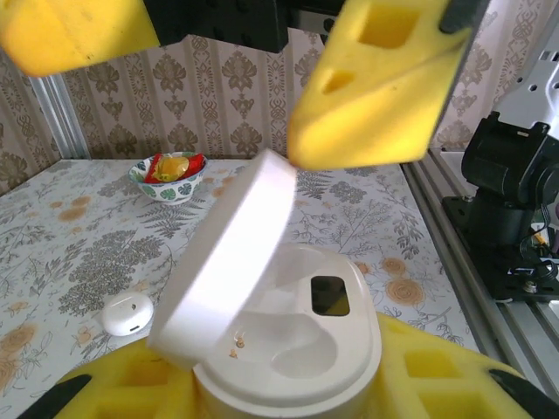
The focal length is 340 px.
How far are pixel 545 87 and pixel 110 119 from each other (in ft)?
2.467

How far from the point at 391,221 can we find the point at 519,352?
218 mm

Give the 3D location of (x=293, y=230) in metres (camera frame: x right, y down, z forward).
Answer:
(0.016, 0.027, 0.469)

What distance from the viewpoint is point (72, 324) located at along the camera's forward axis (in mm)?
344

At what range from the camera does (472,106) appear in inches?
25.21

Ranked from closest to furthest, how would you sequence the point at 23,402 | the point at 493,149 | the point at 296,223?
the point at 23,402
the point at 493,149
the point at 296,223

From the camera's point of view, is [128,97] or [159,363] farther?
[128,97]

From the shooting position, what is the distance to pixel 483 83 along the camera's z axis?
0.617 metres

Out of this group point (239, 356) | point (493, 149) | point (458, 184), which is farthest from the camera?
point (458, 184)

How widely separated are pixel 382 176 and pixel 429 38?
1.801 ft

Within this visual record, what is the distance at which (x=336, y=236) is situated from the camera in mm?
451

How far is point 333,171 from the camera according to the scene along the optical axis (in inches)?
24.30

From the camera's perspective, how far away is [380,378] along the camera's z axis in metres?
0.062

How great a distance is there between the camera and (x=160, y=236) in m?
0.471

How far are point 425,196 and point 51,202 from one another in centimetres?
61.5

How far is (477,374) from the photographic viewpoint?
61 millimetres

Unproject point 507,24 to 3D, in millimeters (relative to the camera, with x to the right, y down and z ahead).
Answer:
(380, -312, 568)

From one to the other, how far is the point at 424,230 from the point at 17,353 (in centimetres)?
47.3

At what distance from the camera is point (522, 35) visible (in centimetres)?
57.3

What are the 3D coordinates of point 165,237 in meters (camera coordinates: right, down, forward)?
(-0.161, 0.038, 0.466)

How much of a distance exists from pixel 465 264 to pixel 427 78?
0.382 metres

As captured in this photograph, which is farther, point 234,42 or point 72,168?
point 72,168

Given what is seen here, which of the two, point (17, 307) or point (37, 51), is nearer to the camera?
point (37, 51)
